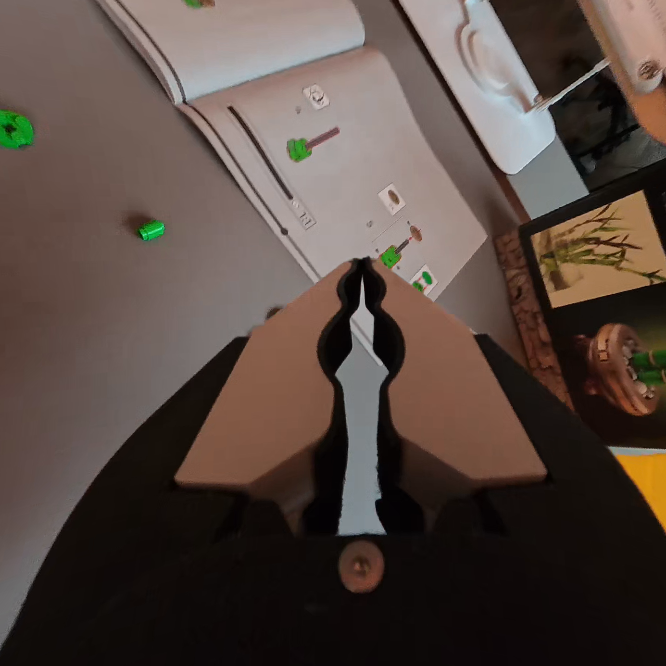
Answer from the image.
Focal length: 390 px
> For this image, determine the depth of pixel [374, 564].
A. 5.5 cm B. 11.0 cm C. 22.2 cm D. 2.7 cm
A
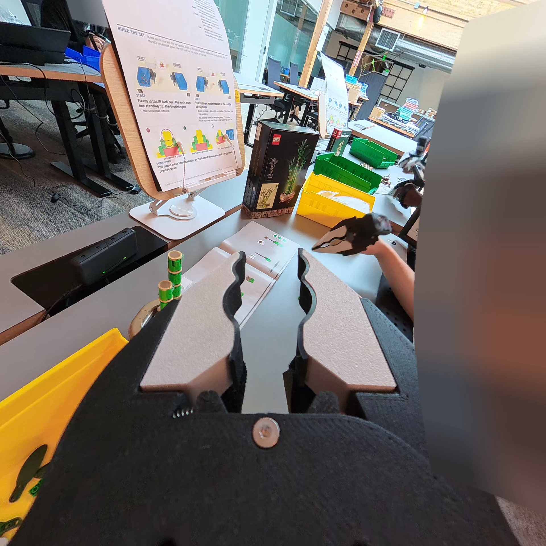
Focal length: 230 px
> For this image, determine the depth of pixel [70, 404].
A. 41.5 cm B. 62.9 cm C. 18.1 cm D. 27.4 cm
D
